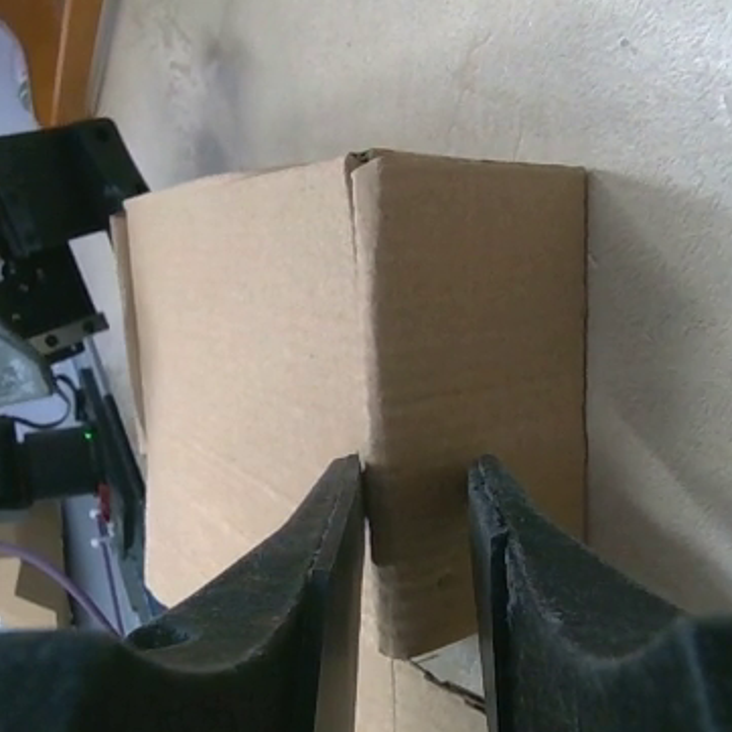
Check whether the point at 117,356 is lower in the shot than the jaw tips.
No.
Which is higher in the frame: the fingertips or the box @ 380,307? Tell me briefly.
The box @ 380,307 is higher in the frame.
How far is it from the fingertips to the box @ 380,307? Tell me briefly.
Roughly 33mm.
